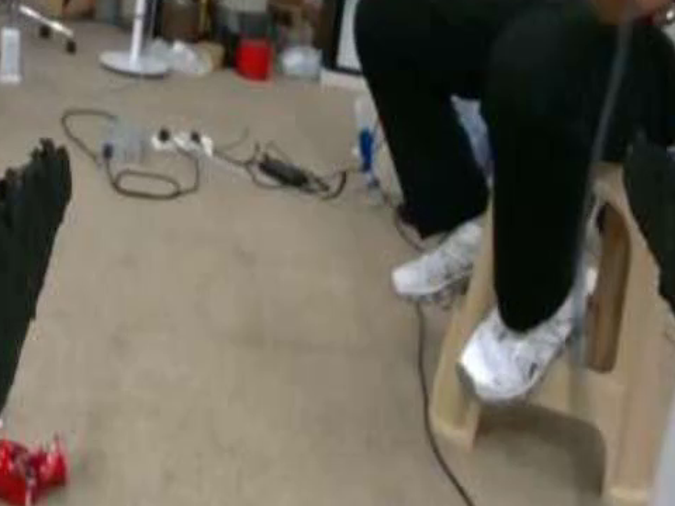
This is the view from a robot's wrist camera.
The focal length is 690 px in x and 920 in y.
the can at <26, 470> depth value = 0.90 m.
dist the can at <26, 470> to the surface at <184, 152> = 1.51 m.
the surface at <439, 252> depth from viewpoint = 1.37 m.
